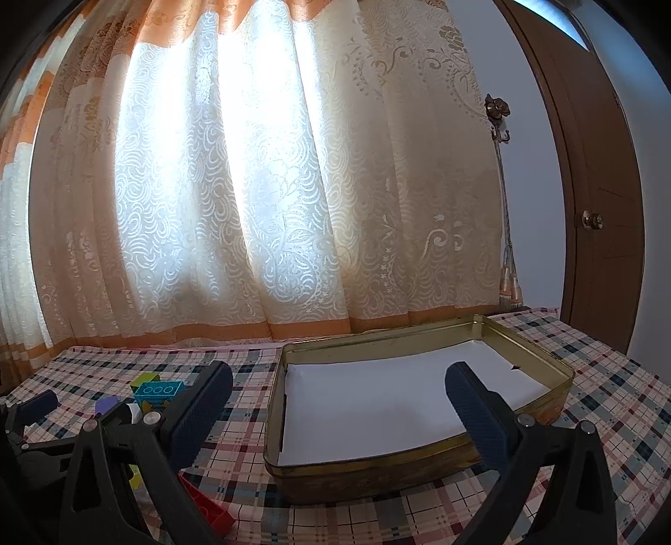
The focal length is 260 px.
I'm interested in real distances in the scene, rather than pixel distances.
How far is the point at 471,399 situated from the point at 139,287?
1.734 ft

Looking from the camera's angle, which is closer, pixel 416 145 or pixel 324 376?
pixel 324 376

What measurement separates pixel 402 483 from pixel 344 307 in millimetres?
319

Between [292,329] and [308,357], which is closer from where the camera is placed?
[308,357]

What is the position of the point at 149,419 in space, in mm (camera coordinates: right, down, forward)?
(-59, 41, 57)

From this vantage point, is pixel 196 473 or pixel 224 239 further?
pixel 224 239

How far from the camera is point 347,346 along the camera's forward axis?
33.5 centimetres

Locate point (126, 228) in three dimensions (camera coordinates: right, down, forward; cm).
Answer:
(-39.3, -11.2, 34.7)

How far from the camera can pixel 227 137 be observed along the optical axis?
1.128 ft

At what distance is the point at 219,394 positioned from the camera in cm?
8.9

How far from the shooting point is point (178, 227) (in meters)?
0.410

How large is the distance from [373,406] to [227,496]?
6.76 inches

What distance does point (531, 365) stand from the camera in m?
0.232

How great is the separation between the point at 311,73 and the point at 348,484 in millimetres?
541

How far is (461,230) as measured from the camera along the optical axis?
0.409 metres

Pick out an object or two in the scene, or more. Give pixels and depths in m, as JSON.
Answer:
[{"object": "tin", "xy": [420, 331], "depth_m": 0.343}]

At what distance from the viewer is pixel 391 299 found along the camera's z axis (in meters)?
0.439

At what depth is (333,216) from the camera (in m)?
0.403
